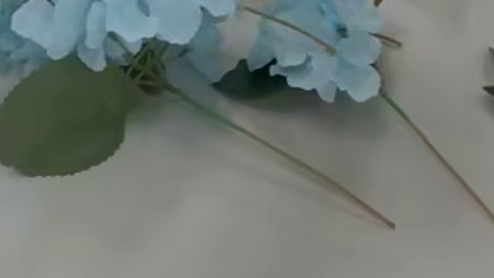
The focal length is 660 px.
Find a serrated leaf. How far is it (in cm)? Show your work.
Location: (57, 118)
Opposite edges: (28, 174), (95, 72)
Size in the image = √((95 - 28)² + (174 - 72)²) = 122 px
Real size ≈ 7.8 cm
Distance from the camera = focal length · real size / size in the image = 660 · 7.8 / 122 = 42.2 cm
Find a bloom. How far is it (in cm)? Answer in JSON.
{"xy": [337, 14], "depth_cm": 48.7}
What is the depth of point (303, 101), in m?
0.542
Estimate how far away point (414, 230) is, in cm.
49.7
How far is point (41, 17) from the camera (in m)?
0.396
